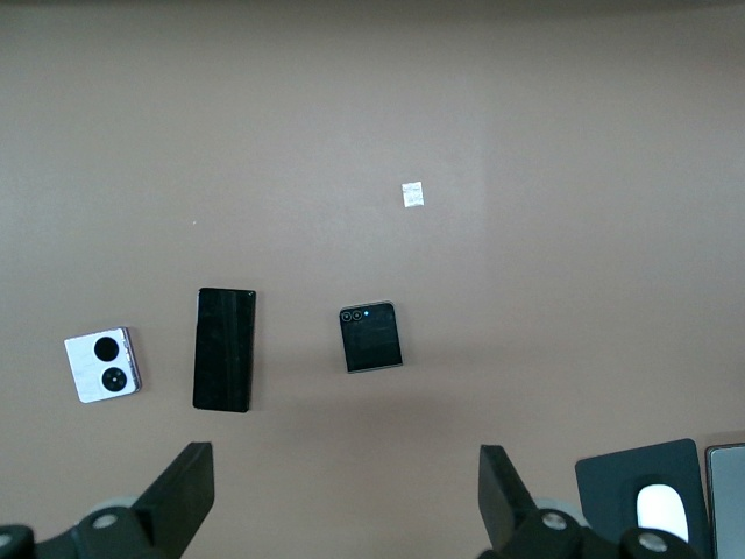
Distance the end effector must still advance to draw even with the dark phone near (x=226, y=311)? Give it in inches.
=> For the fingertips to be even with the dark phone near (x=226, y=311), the arm must advance 16.0 inches.
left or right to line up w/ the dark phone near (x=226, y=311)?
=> The side of the gripper that the dark phone near (x=226, y=311) is on is the left.
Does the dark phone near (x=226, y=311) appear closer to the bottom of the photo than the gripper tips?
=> No.
